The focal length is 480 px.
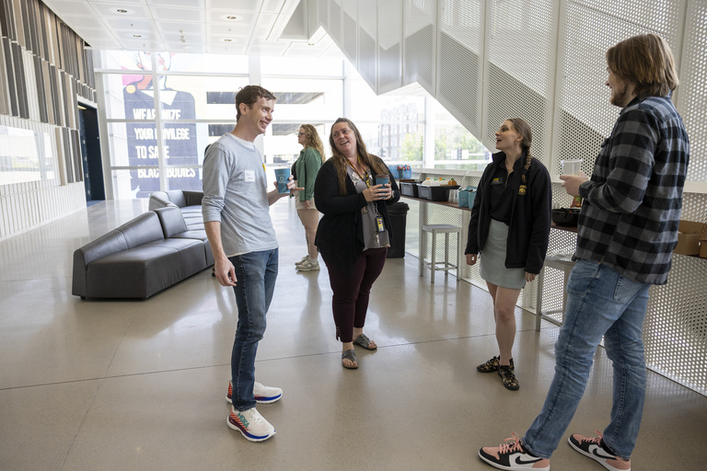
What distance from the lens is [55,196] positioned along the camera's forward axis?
36.5ft

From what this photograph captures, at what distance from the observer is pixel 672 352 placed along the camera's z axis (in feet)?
10.4

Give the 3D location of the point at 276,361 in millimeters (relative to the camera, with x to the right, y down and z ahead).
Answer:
(-548, 903, 3398)

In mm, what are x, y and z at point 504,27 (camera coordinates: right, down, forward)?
(1500, -2077, 4746)

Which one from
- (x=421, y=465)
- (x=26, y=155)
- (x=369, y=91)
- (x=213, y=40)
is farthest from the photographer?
(x=369, y=91)

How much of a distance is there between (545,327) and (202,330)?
2903 mm

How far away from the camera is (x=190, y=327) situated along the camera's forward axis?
412cm

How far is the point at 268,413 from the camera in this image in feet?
8.88

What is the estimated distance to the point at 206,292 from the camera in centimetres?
512

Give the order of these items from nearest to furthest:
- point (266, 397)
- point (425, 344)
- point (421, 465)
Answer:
point (421, 465) → point (266, 397) → point (425, 344)

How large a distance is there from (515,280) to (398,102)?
15745mm

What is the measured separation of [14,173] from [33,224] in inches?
52.6

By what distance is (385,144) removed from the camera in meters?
18.1

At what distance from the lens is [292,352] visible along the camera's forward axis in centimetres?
356

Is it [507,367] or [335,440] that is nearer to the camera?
[335,440]

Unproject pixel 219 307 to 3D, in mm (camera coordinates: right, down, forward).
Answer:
(-1300, 702, 4625)

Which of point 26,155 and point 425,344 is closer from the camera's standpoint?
point 425,344

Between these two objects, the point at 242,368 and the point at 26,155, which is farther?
the point at 26,155

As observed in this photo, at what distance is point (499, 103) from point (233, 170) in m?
3.41

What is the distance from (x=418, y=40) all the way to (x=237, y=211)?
5001 millimetres

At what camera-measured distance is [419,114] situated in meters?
18.0

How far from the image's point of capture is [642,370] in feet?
6.66

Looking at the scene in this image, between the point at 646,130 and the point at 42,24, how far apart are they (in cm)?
1294
